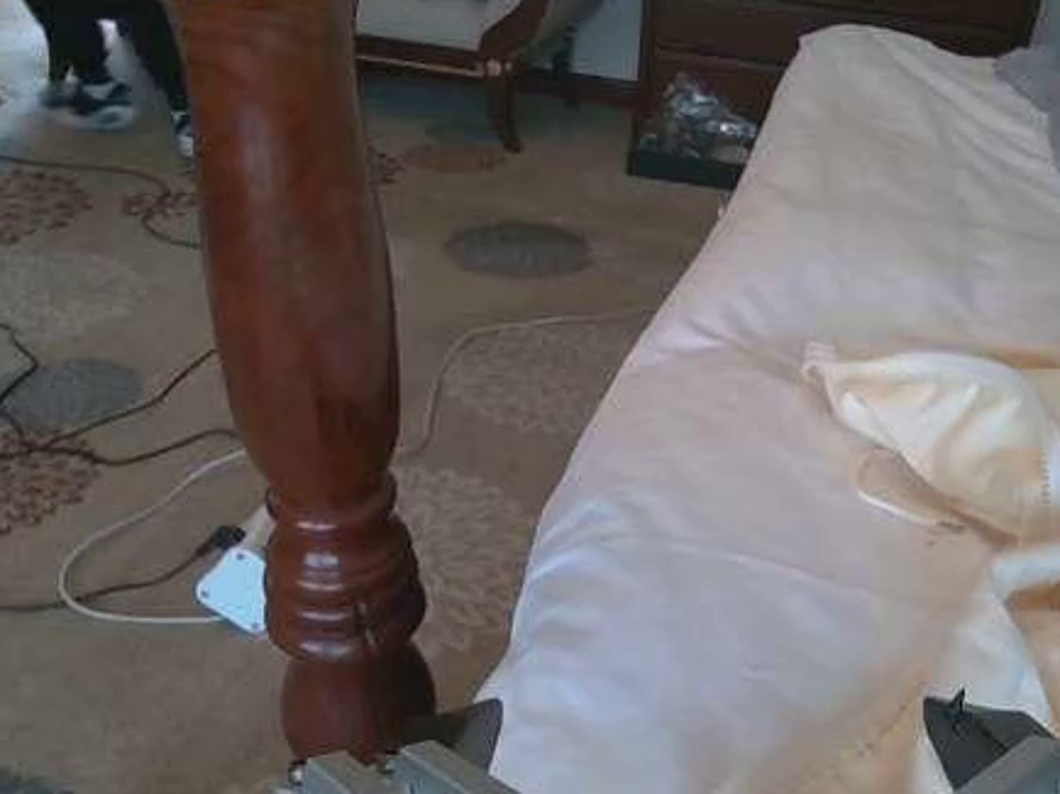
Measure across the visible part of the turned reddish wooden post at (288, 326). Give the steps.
Real size ≈ 9.0 cm
Opposite edges: (215, 334), (392, 315)
Size in pixels = √((392 − 215)² + (334 − 315)²) = 178 px
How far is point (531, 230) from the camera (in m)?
2.434
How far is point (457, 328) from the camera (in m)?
1.953
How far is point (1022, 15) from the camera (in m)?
2.734
